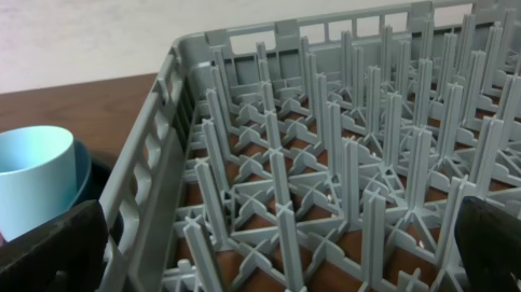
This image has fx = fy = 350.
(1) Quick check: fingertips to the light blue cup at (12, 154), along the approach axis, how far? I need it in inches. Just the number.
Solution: 7.2
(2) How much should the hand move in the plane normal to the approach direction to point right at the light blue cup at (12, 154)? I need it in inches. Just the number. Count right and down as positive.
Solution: (-9.2, 3.9)
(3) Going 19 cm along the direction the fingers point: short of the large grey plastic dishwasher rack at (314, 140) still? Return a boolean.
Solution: true
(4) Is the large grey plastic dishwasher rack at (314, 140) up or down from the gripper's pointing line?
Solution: down
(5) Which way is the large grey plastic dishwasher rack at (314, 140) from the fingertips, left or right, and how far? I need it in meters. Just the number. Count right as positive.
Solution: 0.038
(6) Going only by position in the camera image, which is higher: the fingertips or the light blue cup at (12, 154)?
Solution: the light blue cup at (12, 154)
